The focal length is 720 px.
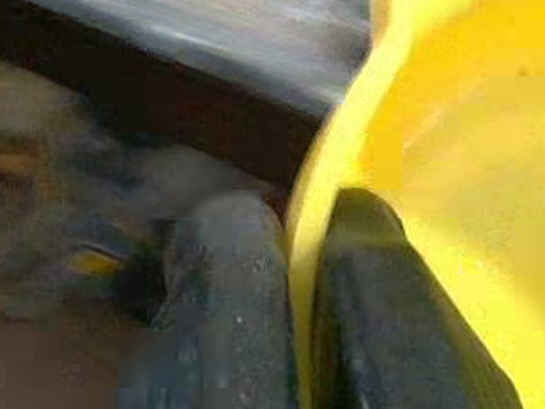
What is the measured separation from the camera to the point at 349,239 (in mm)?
77

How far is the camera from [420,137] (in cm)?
13.3

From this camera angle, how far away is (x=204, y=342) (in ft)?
0.205

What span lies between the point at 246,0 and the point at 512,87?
1.488ft

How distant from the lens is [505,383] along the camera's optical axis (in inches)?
2.61

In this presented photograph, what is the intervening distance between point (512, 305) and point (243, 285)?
86 mm

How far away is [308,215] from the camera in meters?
0.081

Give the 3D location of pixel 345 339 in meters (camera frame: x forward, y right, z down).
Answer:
(0.067, 0.007, 0.012)

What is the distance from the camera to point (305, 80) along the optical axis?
1.437 feet

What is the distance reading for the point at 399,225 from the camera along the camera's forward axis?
8.3 centimetres

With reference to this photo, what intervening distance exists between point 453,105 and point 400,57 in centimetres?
5.5

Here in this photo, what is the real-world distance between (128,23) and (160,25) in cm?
2.7

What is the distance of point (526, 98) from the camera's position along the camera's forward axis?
0.470 feet

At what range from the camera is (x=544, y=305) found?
14.3 cm

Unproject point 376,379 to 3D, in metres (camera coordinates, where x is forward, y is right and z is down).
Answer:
(0.063, 0.009, 0.015)

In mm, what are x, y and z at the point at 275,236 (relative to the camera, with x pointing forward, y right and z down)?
(78, 0, 3)
